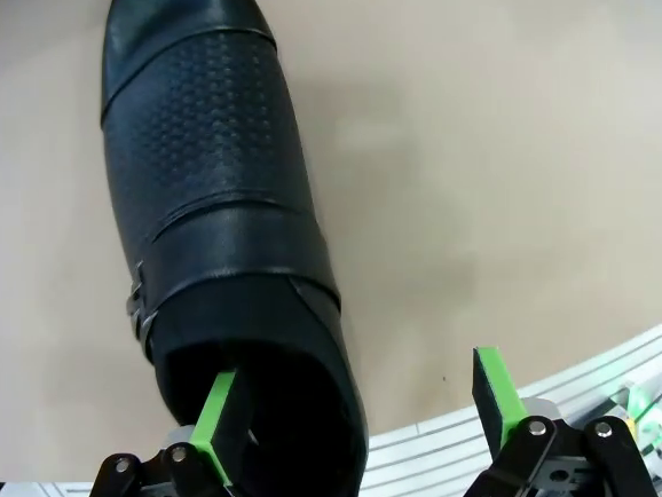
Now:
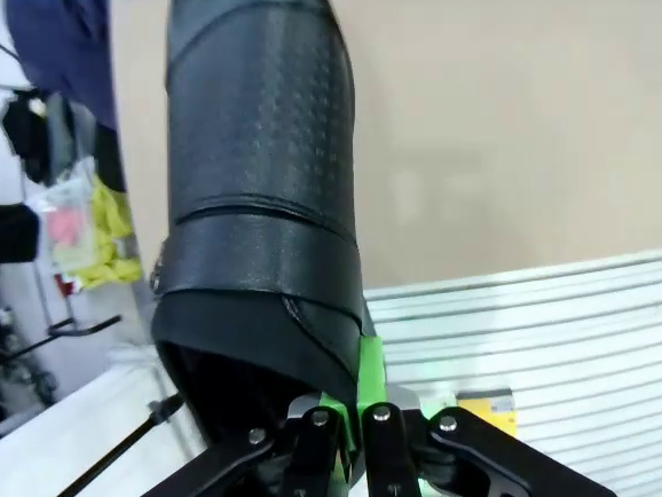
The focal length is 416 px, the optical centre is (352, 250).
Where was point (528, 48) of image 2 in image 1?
[61, 200]
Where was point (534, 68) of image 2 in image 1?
[73, 232]
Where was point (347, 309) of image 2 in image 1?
on the gripper
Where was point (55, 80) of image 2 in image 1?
out of view
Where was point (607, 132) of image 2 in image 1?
hidden
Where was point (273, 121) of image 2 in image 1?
moved
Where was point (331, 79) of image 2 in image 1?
moved
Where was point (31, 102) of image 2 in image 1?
out of view
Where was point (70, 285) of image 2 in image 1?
out of view
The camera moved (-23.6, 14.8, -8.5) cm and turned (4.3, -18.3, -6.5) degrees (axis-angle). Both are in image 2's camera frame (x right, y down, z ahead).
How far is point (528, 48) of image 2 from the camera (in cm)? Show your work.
Match in image 1: (61, 200)
Lens distortion: too large to triangulate
Estimated depth ≈ 30.6 cm
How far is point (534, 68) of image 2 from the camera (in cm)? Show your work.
Match in image 1: (73, 232)
Lens distortion: too large to triangulate
Estimated depth ≈ 30.9 cm
